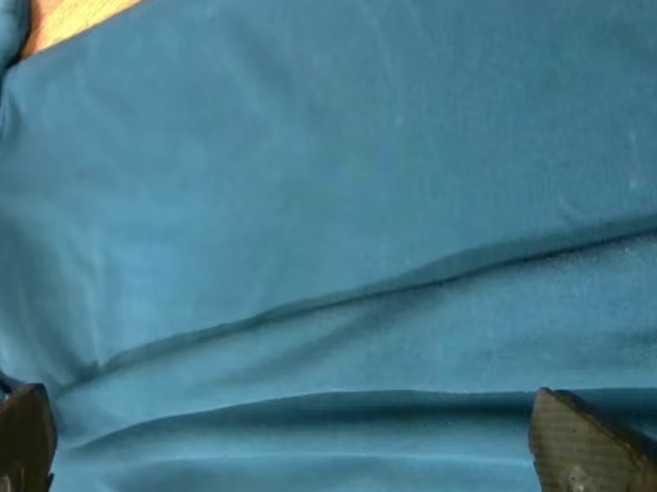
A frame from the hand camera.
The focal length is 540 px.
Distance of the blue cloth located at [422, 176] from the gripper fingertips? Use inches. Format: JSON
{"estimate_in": 7}
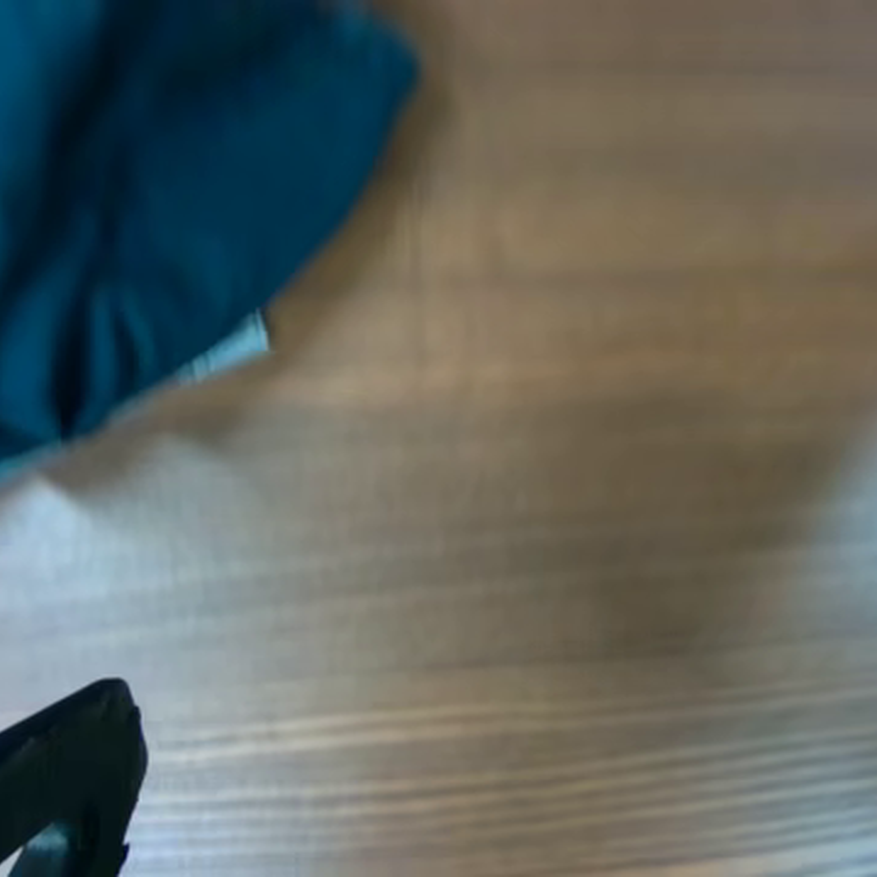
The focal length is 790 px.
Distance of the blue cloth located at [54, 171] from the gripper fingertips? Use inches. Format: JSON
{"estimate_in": 9}
